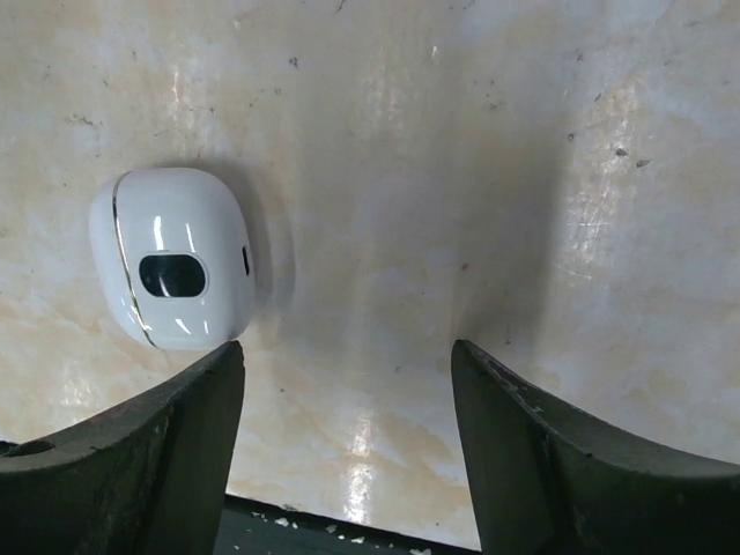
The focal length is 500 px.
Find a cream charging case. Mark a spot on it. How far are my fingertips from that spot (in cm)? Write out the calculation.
Where the fingertips would meet: pixel (347, 350), depth ≈ 14.9 cm
Cream charging case: pixel (168, 231), depth ≈ 13.1 cm
Forward = object depth − fingertip depth = 13.1 − 14.9 = -1.8 cm
Right of the fingertips ≈ -4.7 cm
Down from the fingertips ≈ -3.3 cm
Total distance = √(forward² + right² + down²) = √((-1.8)² + (-4.7)² + (-3.3)²) = 6.0 cm
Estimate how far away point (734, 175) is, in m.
0.12
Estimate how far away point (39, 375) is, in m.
0.19
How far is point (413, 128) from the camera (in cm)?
13.1
